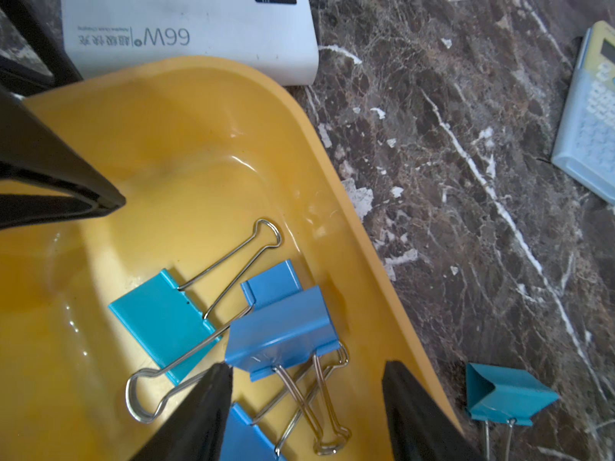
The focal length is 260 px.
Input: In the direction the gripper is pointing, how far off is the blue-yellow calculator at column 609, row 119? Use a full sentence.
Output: Counting only the direction the gripper points, the blue-yellow calculator at column 609, row 119 is ahead of the jaw tips by 19.4 cm.
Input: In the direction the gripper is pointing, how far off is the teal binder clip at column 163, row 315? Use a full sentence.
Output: Counting only the direction the gripper points, the teal binder clip at column 163, row 315 is ahead of the jaw tips by 4.5 cm.
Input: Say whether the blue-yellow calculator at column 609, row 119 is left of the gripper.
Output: No.
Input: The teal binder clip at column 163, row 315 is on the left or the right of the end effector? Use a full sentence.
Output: The teal binder clip at column 163, row 315 is positioned to the gripper's left.
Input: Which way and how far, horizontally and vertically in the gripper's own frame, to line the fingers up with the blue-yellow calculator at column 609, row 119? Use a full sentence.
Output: Move the gripper 27.8 cm to the right and 6.8 cm up.
